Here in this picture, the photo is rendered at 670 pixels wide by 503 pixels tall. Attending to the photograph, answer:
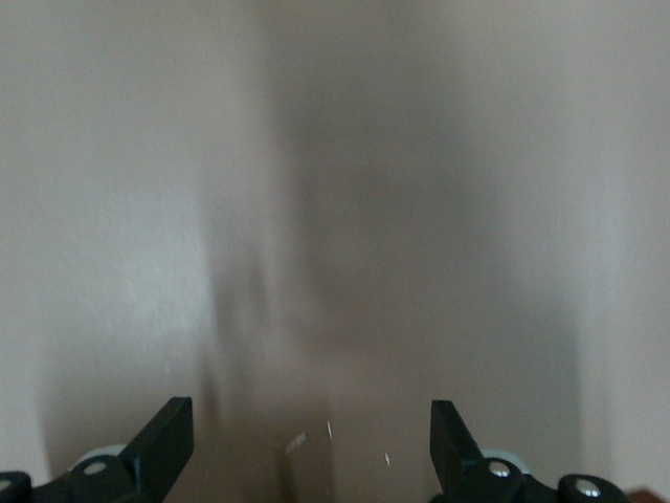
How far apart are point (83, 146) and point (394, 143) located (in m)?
0.18

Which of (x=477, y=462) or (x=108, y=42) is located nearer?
(x=477, y=462)

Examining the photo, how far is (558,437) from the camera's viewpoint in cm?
30.2

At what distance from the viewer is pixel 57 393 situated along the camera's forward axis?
0.784ft

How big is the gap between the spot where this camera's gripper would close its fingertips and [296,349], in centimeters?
10.0

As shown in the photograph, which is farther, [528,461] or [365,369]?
[528,461]

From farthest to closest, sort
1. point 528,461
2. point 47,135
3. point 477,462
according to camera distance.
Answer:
point 528,461 > point 47,135 > point 477,462

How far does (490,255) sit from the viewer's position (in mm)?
280

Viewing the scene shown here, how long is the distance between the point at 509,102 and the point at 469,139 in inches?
1.53

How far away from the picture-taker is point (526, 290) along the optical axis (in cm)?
28.7

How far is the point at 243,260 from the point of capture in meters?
0.25

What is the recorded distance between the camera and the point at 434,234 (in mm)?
272

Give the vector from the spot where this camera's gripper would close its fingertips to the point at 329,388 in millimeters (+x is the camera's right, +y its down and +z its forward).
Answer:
(4, 25, 104)

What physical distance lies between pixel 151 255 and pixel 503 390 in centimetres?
25.5

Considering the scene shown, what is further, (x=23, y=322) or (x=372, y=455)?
(x=372, y=455)

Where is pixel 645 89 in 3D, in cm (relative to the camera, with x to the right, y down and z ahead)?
(22.2, -12.0, 29.0)

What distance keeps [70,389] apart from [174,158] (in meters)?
0.15

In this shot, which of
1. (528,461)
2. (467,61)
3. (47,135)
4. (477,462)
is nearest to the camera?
(477,462)

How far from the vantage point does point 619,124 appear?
0.948 ft

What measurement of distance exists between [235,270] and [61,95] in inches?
5.43

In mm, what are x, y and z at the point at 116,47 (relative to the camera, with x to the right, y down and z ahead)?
(-127, -119, 230)

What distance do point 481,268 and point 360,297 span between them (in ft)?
0.28

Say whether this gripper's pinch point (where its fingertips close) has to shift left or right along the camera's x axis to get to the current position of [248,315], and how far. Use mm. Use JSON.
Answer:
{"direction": "left", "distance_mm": 46}

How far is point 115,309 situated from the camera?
0.24 m

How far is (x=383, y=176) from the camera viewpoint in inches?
10.36

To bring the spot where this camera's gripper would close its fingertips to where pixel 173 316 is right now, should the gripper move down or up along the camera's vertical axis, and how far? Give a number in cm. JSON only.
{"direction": "up", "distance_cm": 2.5}

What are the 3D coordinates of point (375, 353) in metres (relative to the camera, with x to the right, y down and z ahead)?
(0.025, 0.065, 0.272)
